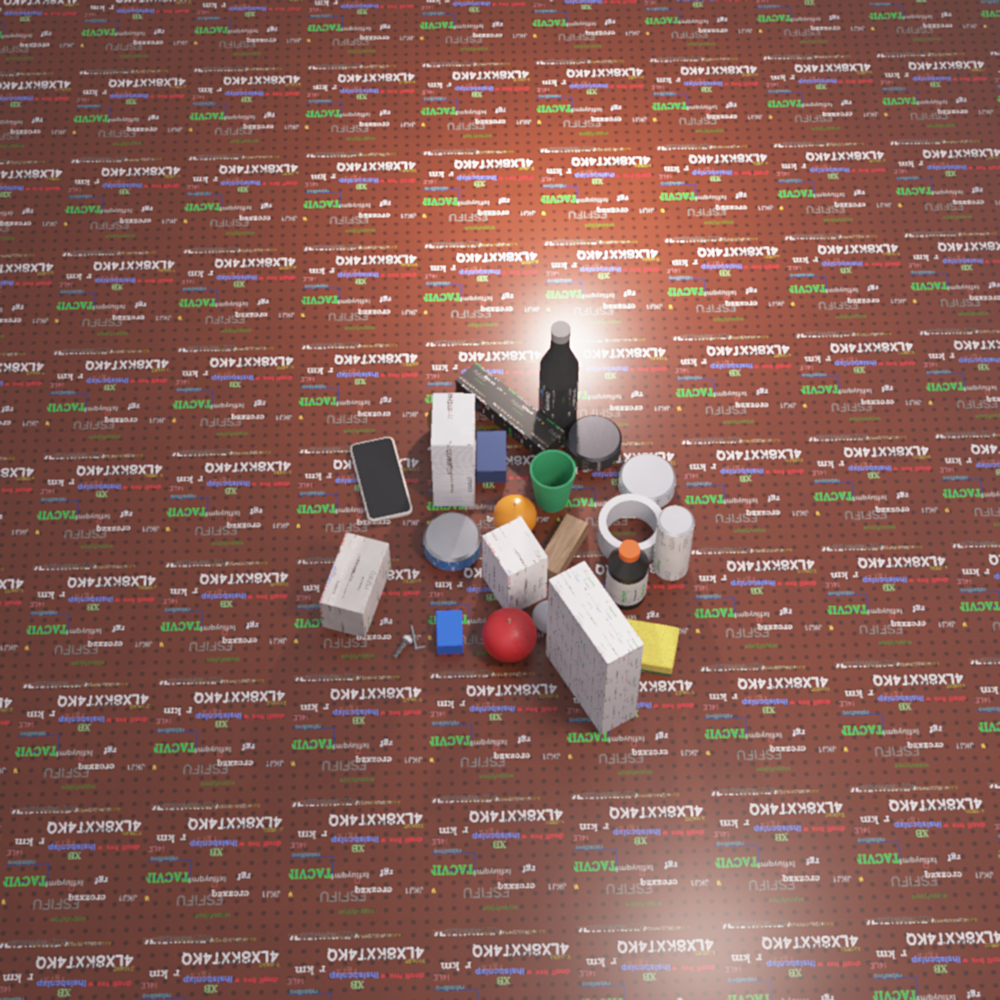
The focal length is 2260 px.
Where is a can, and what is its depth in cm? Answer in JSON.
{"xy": [594, 443], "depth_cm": 341.5}
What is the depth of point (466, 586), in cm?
332.5
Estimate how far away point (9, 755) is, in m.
3.18
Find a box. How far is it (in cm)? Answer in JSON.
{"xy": [593, 647], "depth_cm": 303.6}
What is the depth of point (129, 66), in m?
3.86
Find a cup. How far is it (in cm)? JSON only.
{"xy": [552, 479], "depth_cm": 340.0}
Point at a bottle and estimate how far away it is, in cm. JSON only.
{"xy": [627, 575], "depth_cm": 322.5}
